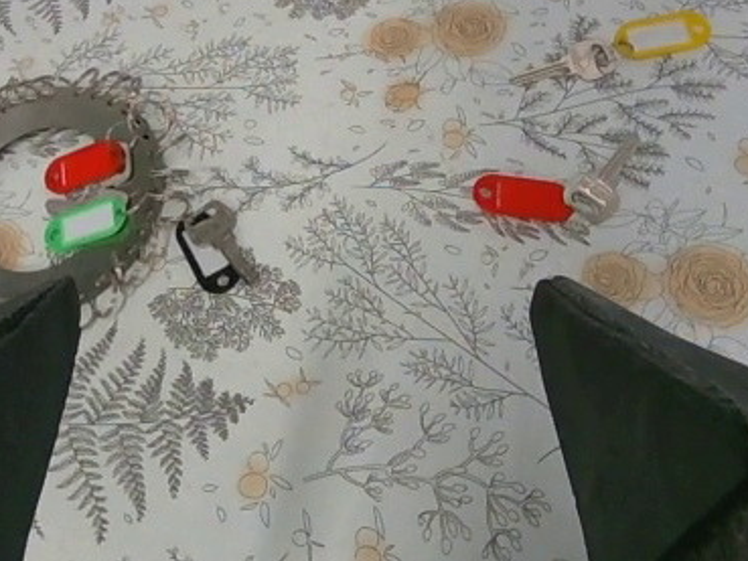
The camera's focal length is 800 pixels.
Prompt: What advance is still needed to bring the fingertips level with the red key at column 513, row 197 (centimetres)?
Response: 16.2 cm forward.

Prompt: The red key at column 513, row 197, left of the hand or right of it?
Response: The red key at column 513, row 197? right.

